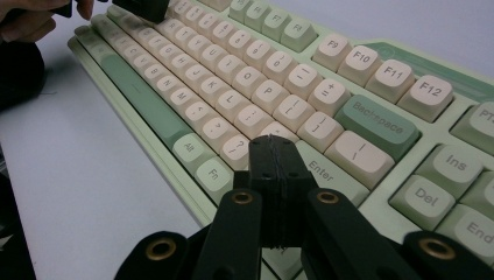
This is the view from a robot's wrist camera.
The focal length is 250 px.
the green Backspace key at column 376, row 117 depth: 123mm
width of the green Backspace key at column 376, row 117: 17mm
